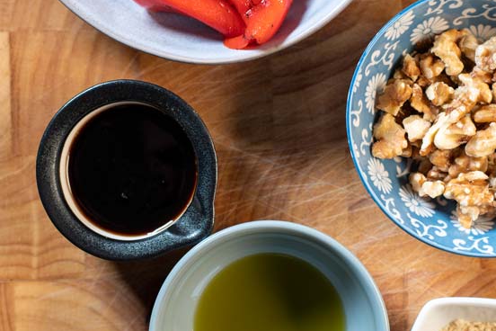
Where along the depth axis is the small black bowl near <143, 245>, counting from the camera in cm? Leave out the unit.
54.2
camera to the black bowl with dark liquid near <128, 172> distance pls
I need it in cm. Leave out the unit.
57.0
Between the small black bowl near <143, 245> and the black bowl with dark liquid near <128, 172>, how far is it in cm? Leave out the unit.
4.3
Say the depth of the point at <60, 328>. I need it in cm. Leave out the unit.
59.1
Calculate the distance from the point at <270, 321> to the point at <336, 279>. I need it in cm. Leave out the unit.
3.8
